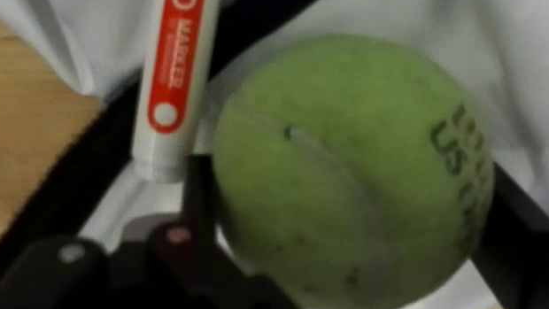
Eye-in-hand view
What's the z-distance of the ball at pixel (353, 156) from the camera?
12.5 cm.
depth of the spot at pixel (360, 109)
12.7 cm.
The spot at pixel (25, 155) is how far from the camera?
18.6 cm.
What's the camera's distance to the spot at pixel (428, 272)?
13.4 cm.
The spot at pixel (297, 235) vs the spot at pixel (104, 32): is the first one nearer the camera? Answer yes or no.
Yes.
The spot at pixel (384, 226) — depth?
12.7 cm.
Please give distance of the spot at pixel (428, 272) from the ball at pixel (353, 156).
3.0 cm.
